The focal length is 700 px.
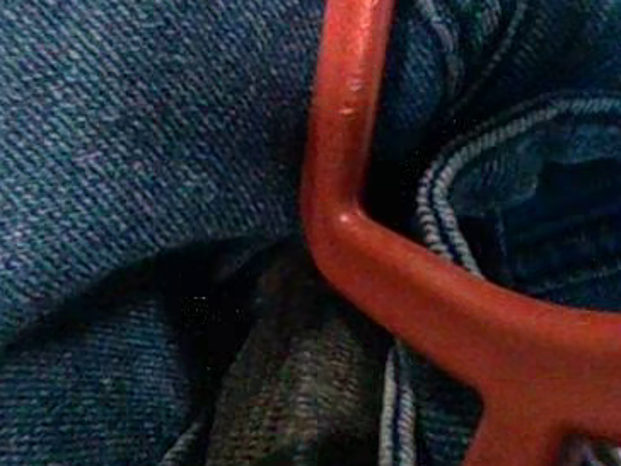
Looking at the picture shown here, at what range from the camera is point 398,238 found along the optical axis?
62mm

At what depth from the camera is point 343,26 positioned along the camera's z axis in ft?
0.195

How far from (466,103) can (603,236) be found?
0.043m

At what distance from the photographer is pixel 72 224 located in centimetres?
5.9

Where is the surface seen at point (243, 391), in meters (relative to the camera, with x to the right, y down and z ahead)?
(-0.007, 0.015, 0.069)

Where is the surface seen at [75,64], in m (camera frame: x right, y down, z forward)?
(-0.020, -0.014, 0.058)

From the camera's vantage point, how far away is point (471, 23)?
0.068m

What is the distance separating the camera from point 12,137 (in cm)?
5.9

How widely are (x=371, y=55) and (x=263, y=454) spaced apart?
0.037 metres

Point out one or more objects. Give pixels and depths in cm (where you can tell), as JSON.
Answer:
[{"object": "red hanger", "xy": [352, 103]}, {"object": "denim", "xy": [43, 122], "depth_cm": 5.9}]

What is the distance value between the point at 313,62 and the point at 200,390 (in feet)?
0.119

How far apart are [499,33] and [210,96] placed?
0.100ft

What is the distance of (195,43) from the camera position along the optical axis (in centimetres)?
6.0

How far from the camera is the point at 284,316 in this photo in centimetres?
6.9

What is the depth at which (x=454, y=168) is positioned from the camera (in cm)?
6.9
